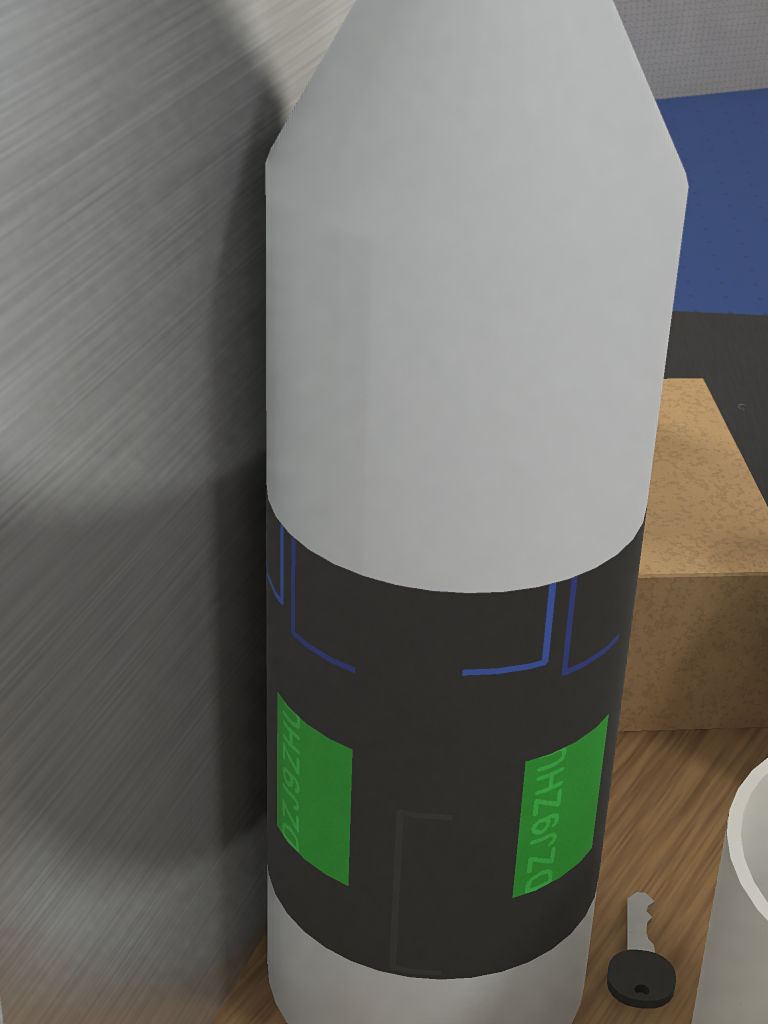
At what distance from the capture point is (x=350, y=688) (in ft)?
1.31

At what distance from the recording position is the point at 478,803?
1.342ft

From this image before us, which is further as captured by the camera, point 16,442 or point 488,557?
point 488,557

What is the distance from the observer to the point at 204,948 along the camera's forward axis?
458mm

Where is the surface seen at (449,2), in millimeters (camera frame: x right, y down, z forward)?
(12, -95, 334)

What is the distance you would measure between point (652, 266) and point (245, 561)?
4.98 inches

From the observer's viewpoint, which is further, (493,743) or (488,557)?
(493,743)

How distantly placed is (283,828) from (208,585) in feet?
0.24

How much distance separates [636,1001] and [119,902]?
0.16m

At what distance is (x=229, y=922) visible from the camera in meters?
0.47

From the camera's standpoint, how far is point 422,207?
1.106 feet

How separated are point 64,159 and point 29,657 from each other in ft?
0.30

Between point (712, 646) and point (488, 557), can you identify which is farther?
point (712, 646)

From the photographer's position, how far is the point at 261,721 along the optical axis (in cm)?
46.1

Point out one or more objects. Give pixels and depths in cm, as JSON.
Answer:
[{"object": "key", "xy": [640, 962], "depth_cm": 49.5}]

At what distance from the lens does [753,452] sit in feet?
2.45

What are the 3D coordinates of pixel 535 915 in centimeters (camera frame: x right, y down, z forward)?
(3.7, 9.8, 43.6)

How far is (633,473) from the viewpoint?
0.38 metres
